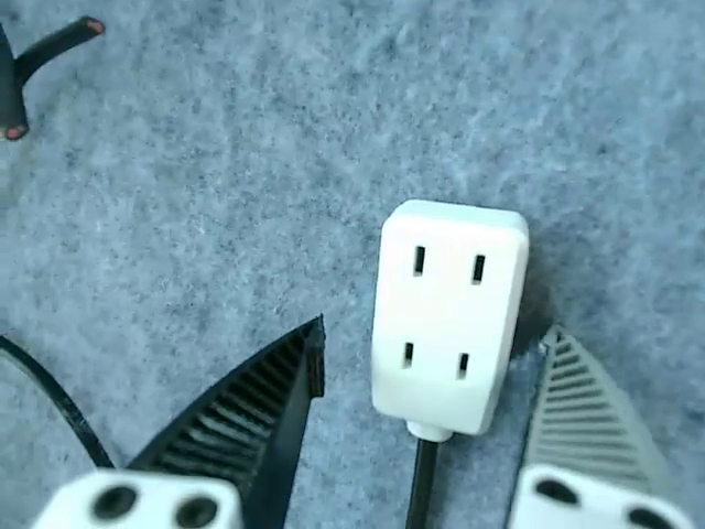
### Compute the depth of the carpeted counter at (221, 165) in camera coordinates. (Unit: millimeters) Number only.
132

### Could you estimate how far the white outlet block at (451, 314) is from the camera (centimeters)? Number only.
10.5

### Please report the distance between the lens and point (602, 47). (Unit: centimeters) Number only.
10.1

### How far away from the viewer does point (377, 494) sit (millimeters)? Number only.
145

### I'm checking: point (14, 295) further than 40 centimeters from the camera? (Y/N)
N

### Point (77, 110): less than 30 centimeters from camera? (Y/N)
Y

